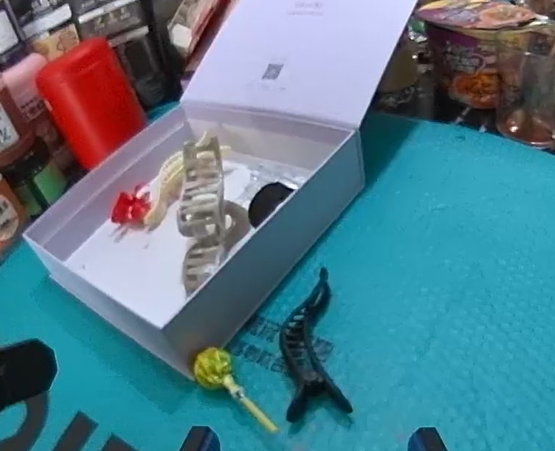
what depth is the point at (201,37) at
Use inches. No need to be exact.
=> 21 in
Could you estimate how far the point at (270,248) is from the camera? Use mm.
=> 314 mm
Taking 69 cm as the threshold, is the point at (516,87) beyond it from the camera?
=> no
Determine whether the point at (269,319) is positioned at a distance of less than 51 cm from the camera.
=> yes
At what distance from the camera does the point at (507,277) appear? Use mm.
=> 286 mm
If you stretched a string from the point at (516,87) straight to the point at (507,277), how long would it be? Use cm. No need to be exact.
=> 21 cm
